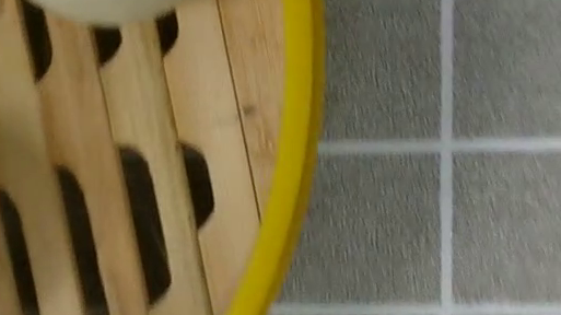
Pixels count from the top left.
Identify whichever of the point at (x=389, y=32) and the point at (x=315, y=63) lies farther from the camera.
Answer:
The point at (x=389, y=32)
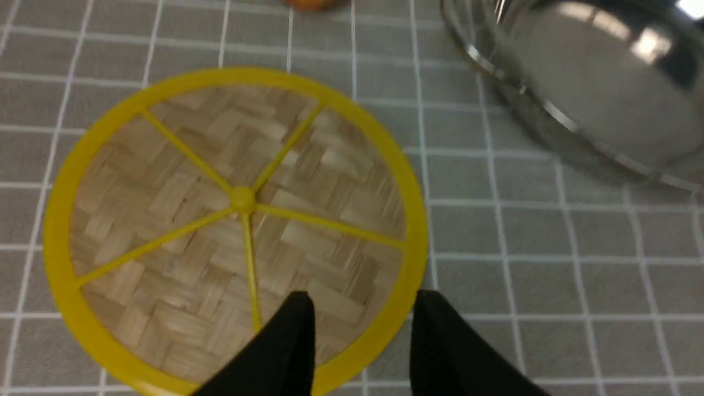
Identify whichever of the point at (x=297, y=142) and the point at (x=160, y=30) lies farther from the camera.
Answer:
The point at (x=160, y=30)
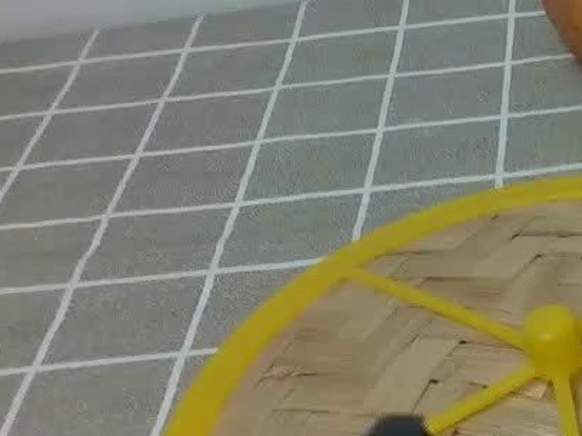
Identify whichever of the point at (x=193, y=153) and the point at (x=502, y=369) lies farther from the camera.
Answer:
The point at (x=193, y=153)
